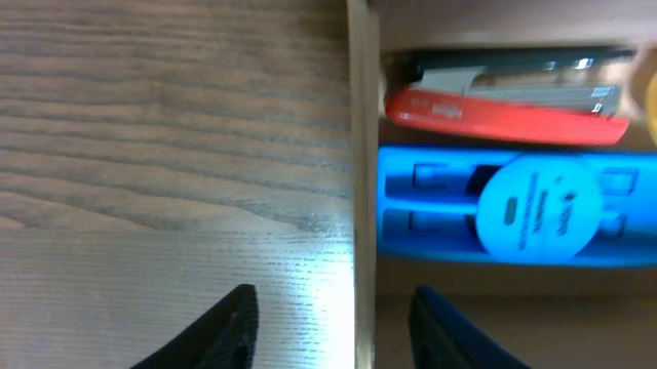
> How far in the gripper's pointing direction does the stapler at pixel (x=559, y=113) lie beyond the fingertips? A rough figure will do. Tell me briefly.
Close to 7cm.
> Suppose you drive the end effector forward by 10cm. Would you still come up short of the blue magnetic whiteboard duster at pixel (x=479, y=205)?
no
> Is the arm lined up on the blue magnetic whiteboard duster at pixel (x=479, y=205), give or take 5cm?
no
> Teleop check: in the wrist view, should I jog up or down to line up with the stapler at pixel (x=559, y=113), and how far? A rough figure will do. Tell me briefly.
4cm up in the wrist view.
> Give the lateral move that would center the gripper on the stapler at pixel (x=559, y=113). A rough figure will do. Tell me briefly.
Should be 10cm right.
